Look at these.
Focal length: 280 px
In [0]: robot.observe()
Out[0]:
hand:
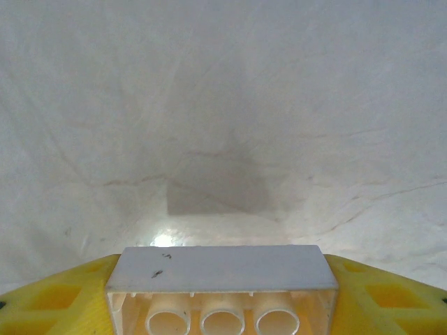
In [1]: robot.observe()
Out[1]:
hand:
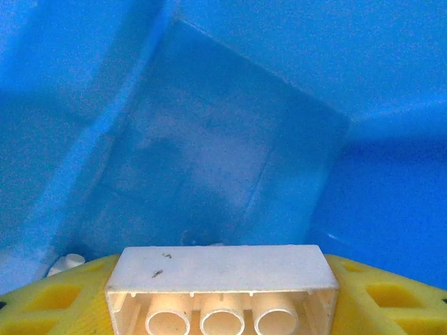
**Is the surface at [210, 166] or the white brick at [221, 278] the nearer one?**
The white brick at [221, 278]

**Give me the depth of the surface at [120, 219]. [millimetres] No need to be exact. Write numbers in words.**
One hundred forty-six millimetres

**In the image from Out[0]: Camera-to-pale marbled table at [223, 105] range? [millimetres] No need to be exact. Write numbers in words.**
One hundred eighteen millimetres

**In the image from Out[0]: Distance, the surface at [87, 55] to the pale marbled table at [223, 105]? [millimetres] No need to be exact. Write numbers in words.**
Fifty-nine millimetres

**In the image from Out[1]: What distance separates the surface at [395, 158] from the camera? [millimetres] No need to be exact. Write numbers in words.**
One hundred thirty-one millimetres

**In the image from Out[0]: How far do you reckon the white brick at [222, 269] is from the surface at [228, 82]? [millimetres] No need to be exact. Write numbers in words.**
Seventy-five millimetres

